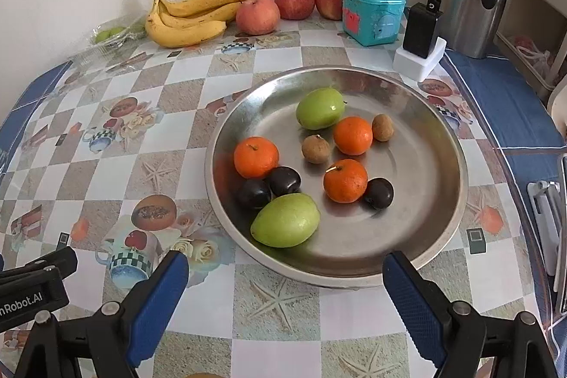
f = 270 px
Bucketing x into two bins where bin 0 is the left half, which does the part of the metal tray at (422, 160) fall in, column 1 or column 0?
Column 1.

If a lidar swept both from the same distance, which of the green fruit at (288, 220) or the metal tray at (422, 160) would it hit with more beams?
The metal tray.

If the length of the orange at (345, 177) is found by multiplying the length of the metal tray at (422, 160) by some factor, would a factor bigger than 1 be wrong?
Yes.

